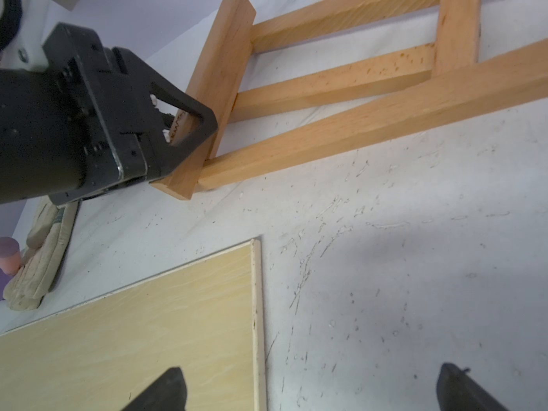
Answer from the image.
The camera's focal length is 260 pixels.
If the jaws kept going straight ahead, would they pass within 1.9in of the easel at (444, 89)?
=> no
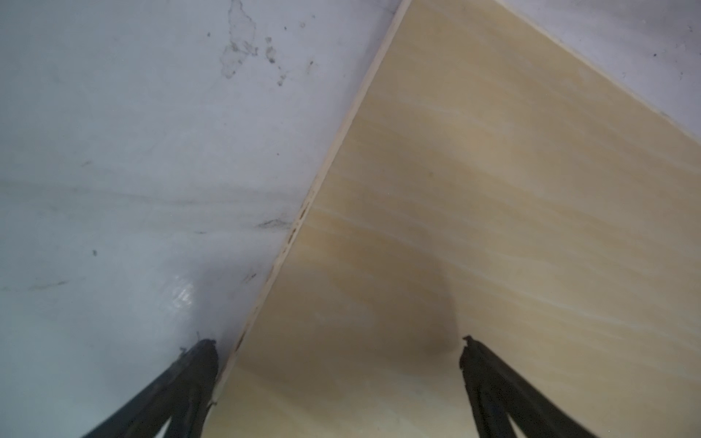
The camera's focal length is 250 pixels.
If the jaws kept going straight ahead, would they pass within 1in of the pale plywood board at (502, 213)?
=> no
